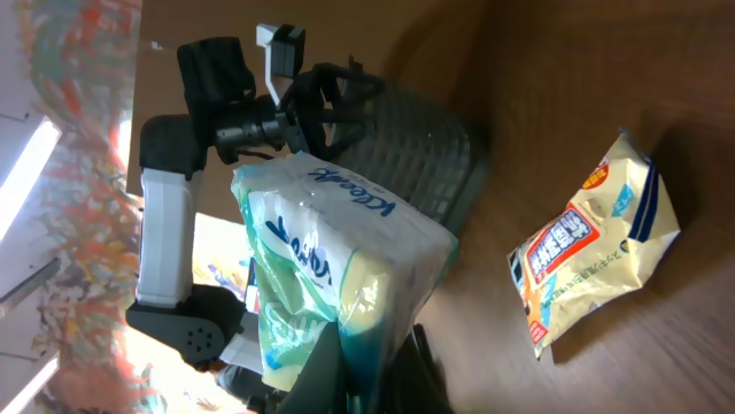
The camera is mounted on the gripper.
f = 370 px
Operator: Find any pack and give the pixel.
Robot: (334, 265)
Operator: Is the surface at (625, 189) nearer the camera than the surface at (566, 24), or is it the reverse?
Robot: surface at (625, 189)
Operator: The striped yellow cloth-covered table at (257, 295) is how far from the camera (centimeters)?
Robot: striped yellow cloth-covered table not found
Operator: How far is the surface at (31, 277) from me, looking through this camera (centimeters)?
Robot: 316.6
